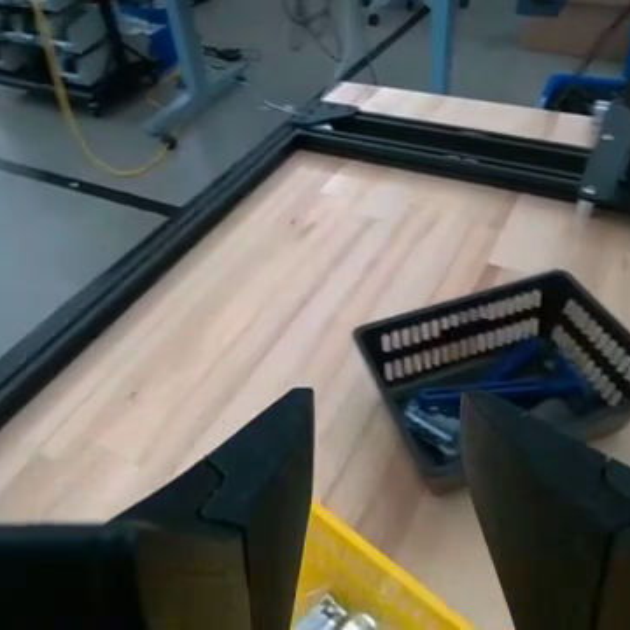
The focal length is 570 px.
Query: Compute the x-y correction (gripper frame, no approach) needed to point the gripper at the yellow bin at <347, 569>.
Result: 0.7 cm to the left / 14.4 cm down.
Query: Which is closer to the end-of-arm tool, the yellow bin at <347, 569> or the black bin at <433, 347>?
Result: The yellow bin.
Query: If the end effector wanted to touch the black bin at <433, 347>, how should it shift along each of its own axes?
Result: 5.2 cm to the right / 9.1 cm down / 25.4 cm forward.
